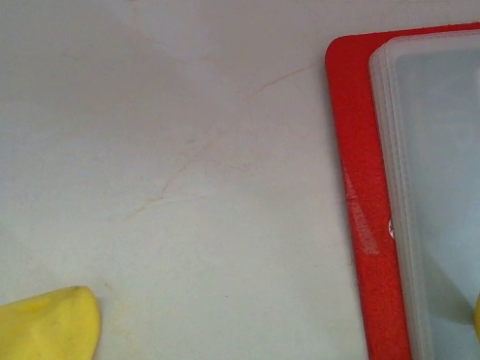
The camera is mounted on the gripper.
shift to point the gripper at the red cover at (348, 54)	Right 0.018 metres, up 0.053 metres
the red cover range from camera	0.109 metres
